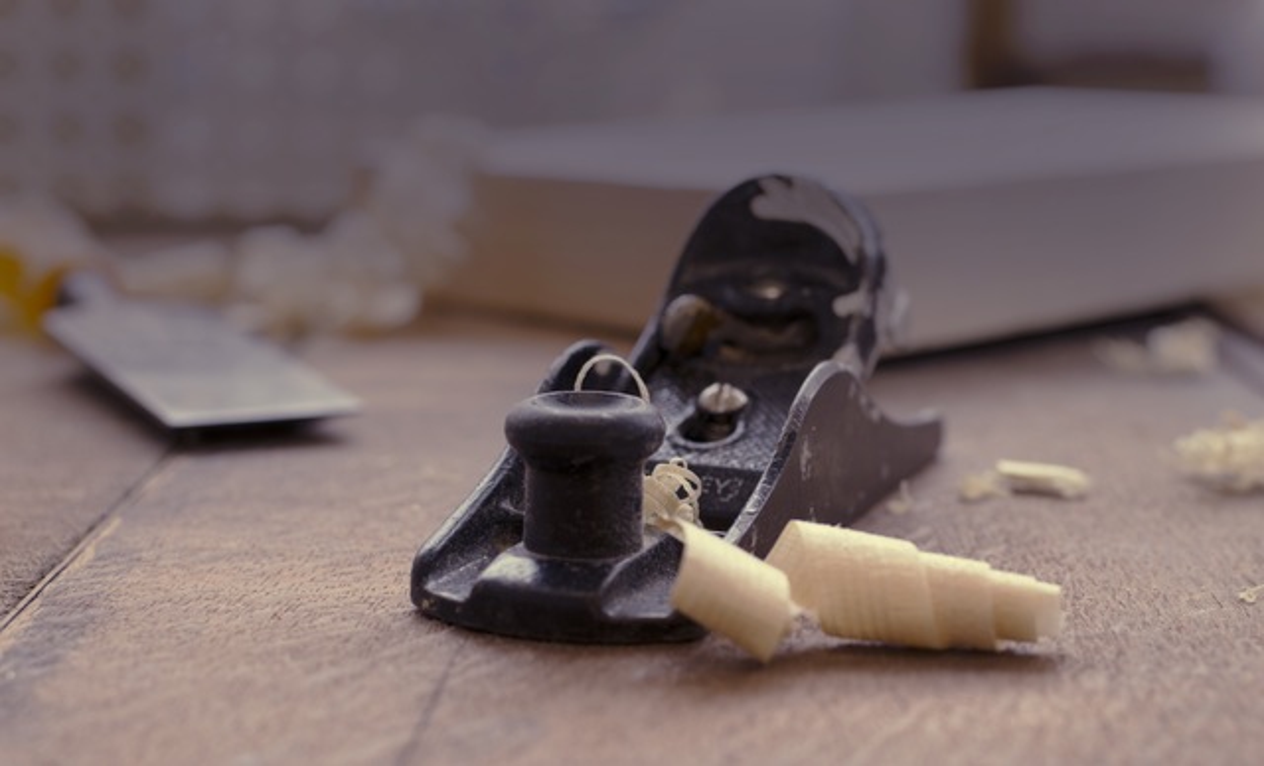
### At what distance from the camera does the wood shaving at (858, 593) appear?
That's 431mm.

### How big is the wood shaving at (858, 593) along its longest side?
Roughly 63mm at its longest.

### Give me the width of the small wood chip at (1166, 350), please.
Roughly 13mm.

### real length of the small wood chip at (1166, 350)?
Probably 32mm.

